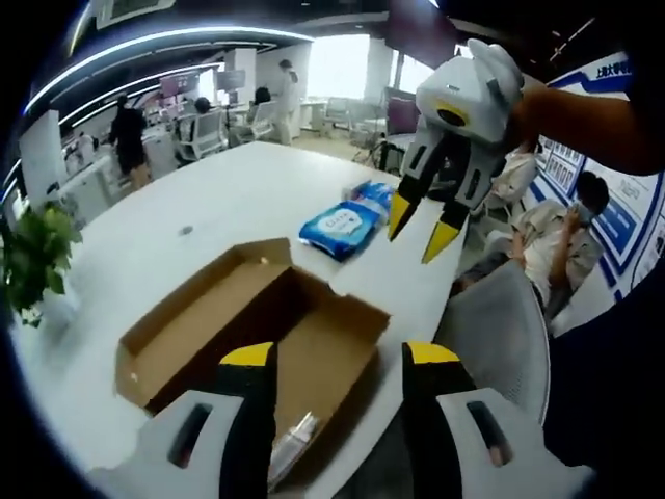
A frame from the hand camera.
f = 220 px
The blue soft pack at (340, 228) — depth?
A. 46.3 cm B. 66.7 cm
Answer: A.
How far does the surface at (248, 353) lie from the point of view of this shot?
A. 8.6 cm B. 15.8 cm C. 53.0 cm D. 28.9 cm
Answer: A.
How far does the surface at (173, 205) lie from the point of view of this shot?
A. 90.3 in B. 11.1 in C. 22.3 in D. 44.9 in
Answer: C.
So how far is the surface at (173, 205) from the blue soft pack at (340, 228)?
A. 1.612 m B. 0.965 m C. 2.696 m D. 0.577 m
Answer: D.
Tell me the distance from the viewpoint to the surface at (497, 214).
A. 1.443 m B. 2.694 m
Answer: A.
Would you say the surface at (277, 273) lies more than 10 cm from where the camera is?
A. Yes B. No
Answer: A.
